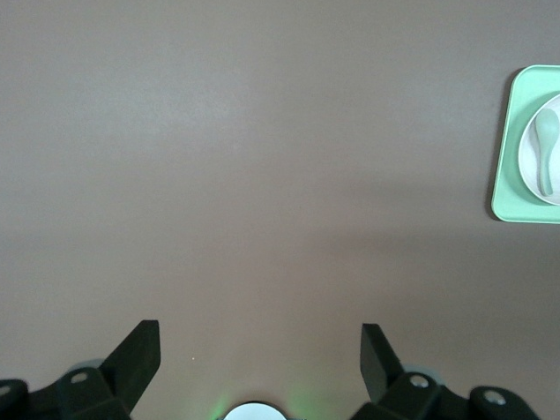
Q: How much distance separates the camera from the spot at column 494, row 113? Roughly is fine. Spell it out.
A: fifty-eight centimetres
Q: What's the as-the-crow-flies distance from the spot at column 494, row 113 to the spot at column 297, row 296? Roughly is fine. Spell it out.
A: forty-eight centimetres
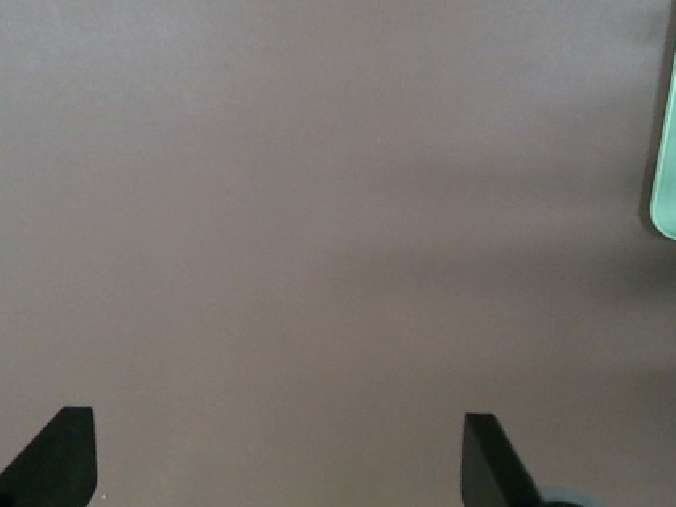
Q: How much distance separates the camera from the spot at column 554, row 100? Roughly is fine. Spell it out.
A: sixty centimetres
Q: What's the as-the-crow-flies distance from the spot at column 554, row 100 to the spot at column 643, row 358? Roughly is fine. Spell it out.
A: twenty-nine centimetres
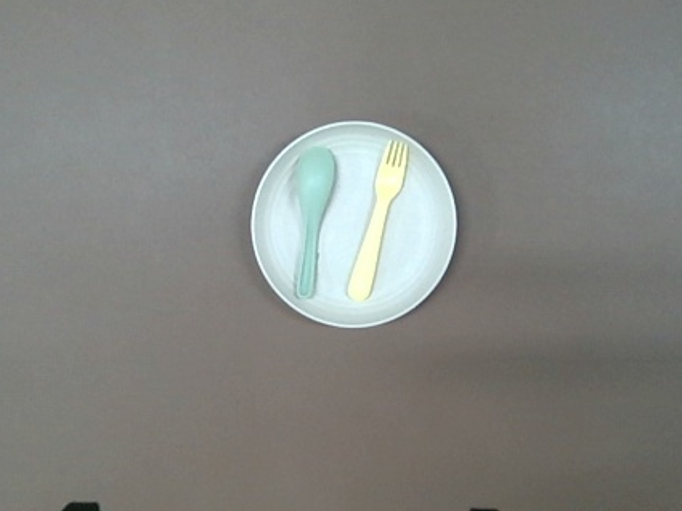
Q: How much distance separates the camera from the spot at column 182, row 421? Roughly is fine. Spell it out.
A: sixty-five centimetres
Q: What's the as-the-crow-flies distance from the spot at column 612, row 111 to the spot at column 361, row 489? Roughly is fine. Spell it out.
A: forty-six centimetres
